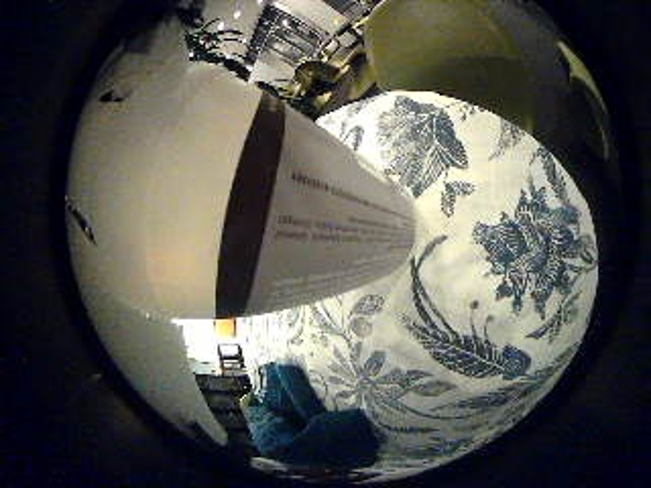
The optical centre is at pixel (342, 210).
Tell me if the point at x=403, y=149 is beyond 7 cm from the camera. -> Yes
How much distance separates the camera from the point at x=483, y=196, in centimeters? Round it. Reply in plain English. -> From where the picture was taken, the point at x=483, y=196 is about 8 cm away.
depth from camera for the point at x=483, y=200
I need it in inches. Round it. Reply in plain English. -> The point at x=483, y=200 sits 3 in from the camera.
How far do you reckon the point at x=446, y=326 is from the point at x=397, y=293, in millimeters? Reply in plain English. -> The estimated distance from the point at x=397, y=293 to the point at x=446, y=326 is 43 mm.
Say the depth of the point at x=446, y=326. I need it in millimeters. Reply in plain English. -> The depth of the point at x=446, y=326 is 70 mm.
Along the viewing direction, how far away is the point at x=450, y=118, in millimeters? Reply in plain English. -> The point at x=450, y=118 is at a depth of 103 mm.
